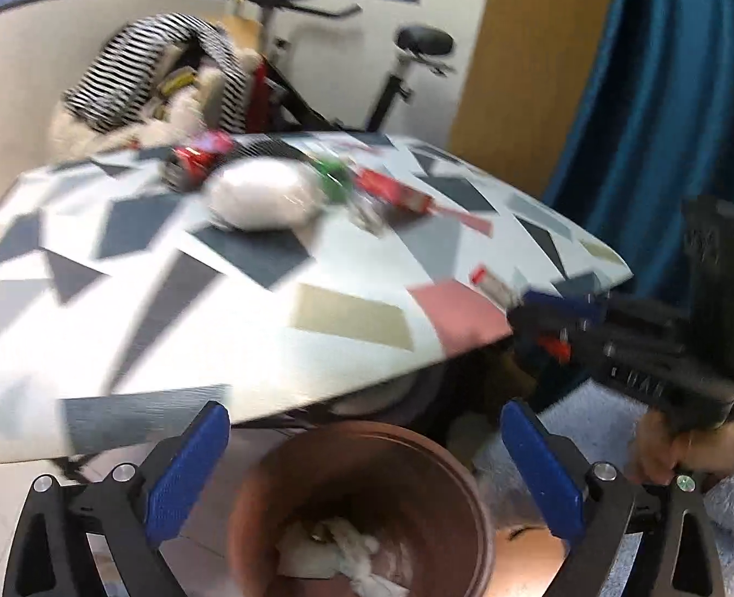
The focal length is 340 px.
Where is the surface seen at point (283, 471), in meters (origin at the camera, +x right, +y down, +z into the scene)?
(-0.089, 0.185, 0.319)

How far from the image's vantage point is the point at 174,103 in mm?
599

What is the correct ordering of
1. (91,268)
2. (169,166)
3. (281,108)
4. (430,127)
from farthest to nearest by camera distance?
(430,127), (281,108), (169,166), (91,268)

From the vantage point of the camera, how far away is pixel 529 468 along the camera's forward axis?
8.5 centimetres

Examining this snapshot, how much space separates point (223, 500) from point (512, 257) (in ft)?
2.079

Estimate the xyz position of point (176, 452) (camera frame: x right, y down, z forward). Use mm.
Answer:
(-52, 42, 75)

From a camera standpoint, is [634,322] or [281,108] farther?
[281,108]

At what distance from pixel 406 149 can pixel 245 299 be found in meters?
0.562

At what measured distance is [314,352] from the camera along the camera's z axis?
0.701ft

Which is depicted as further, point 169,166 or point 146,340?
point 169,166

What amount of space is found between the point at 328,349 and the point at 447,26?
140.1cm

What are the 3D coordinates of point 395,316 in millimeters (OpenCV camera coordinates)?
(22, 14, 253)

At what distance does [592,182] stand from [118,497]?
0.923 meters

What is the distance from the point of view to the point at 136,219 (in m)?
0.298

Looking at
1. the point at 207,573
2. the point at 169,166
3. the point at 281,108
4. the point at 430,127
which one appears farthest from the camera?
the point at 430,127

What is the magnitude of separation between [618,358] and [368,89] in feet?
4.728

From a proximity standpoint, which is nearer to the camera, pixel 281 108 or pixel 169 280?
pixel 169 280

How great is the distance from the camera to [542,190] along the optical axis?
76.5cm

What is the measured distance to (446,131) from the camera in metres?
1.252

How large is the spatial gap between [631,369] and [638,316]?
86 millimetres

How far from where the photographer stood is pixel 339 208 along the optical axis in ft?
1.233

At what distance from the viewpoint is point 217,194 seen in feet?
0.891

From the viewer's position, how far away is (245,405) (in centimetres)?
17.9
